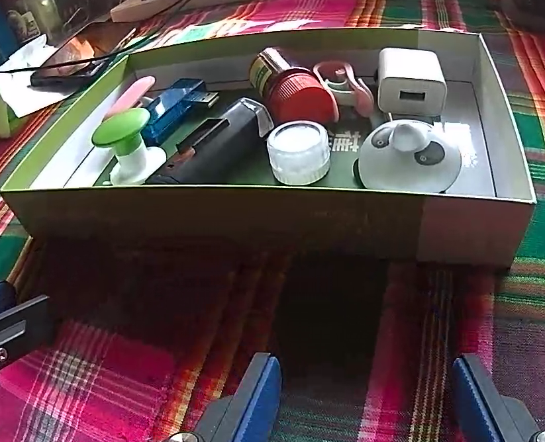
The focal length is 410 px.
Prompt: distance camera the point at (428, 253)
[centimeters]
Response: 13.9 cm

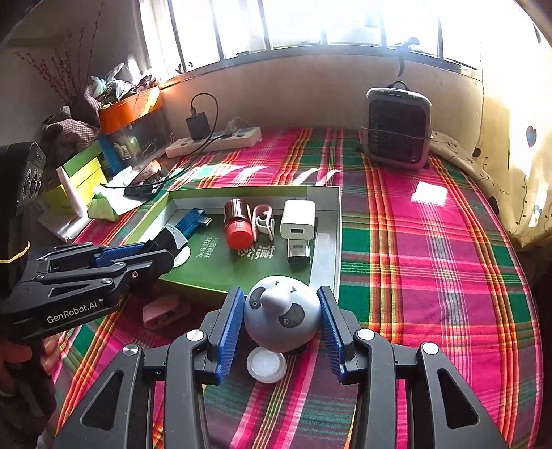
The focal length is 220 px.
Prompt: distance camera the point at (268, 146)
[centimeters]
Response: 46.6 cm

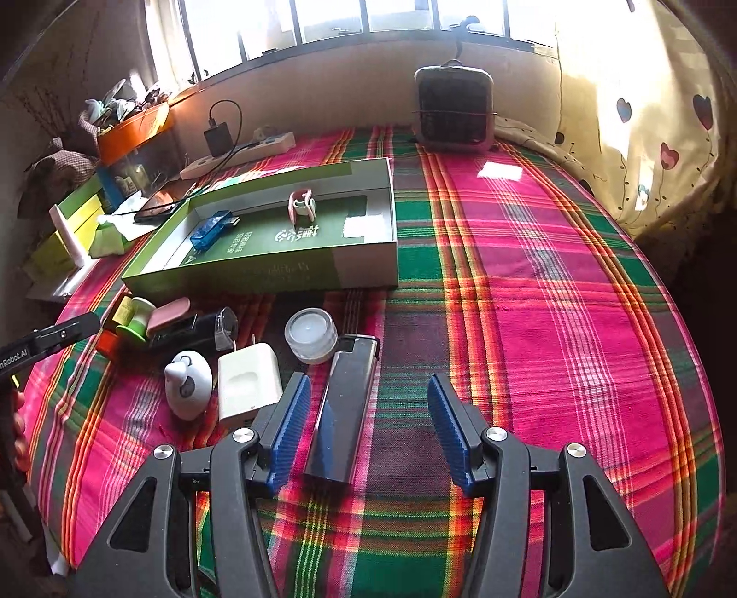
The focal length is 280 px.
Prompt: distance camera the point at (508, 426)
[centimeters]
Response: 11.5 cm

